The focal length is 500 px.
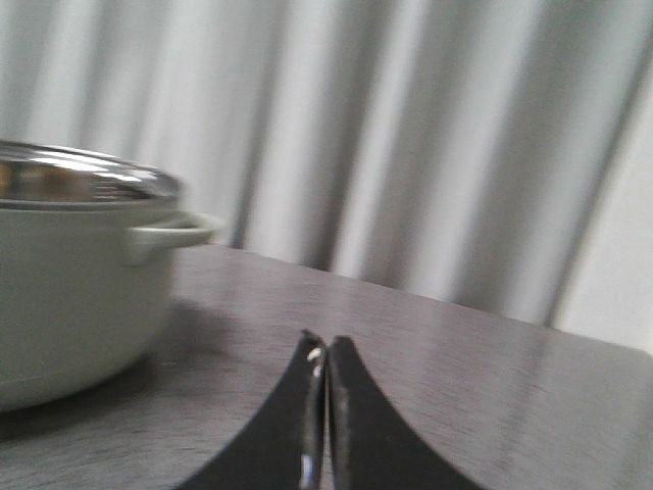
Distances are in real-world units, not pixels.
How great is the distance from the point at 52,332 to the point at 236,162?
19.02 inches

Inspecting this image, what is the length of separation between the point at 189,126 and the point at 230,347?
1.337ft

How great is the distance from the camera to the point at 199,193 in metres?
0.746

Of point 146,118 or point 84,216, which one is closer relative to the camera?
point 84,216

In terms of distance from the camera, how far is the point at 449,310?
0.665m

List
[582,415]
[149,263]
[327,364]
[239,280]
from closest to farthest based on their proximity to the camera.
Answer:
1. [327,364]
2. [149,263]
3. [582,415]
4. [239,280]

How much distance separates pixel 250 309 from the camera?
0.530 meters

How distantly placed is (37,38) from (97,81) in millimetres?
132

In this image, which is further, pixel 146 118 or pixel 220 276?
pixel 146 118

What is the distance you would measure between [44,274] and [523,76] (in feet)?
1.891

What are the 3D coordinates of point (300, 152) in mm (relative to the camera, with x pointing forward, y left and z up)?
(702, 42, 115)

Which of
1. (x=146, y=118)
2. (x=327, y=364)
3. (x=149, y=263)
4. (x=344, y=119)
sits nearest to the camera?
(x=327, y=364)

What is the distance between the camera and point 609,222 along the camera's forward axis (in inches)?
24.12

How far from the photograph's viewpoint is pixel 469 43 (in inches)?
25.88

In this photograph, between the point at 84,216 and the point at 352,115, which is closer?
the point at 84,216

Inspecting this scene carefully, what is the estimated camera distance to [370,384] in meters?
0.089

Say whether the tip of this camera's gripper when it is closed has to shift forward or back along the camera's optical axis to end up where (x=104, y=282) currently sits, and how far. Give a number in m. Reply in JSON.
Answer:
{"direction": "forward", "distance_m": 0.170}

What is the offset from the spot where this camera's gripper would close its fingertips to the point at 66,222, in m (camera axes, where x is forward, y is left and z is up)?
(0.145, 0.138, 0.038)

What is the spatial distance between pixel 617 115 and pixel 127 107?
0.685 metres

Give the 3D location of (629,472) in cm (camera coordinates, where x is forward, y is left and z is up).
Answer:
(37.7, -22.4, -17.8)

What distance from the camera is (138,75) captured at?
0.771 m

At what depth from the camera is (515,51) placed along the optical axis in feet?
2.032

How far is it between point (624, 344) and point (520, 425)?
0.295m

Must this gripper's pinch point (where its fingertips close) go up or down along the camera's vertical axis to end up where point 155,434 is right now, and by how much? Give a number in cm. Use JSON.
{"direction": "down", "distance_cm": 9.1}

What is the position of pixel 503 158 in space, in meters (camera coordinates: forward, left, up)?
(0.653, -0.225, 0.098)

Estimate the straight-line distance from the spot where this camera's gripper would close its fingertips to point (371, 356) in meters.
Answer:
0.376

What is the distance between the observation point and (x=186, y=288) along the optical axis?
550 millimetres
